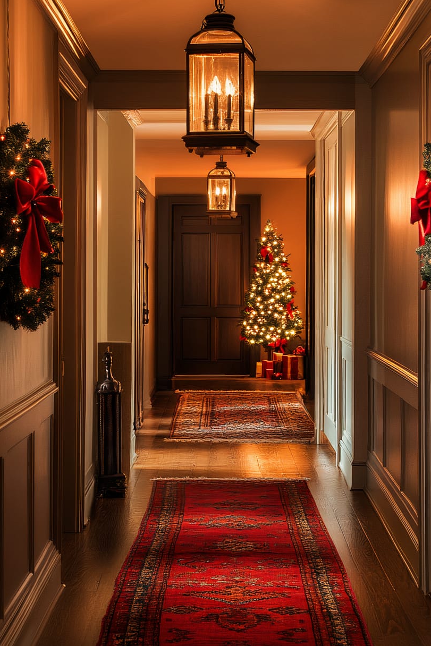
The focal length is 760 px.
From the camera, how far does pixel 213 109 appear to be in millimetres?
2549

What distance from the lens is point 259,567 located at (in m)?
3.85

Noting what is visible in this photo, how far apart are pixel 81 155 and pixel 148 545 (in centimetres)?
224

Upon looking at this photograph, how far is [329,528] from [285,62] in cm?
285

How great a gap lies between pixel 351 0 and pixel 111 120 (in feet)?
9.24

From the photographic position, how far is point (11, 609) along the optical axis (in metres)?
2.87

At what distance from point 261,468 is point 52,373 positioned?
9.05 feet

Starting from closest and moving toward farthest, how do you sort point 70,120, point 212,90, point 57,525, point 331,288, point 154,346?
point 212,90, point 57,525, point 70,120, point 331,288, point 154,346

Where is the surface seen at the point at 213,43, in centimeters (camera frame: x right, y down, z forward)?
(-1, -94, 256)

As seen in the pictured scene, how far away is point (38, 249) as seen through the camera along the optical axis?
2649 mm

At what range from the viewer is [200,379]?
11.2 m

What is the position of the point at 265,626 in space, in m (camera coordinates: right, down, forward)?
(0.21, 1.26, 3.16)

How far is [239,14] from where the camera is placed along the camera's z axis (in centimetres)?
374

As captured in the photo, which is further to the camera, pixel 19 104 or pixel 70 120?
pixel 70 120

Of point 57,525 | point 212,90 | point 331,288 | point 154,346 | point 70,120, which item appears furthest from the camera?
point 154,346

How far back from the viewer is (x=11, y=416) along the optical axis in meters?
2.82

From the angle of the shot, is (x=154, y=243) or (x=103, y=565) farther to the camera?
(x=154, y=243)

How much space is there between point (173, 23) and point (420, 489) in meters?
2.63

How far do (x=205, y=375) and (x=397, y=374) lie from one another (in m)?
7.22

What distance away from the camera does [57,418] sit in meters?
3.71

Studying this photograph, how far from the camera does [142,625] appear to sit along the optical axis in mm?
3172

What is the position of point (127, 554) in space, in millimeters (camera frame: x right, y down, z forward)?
(-468, 1232, 4045)

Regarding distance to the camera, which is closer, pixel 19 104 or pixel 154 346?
pixel 19 104
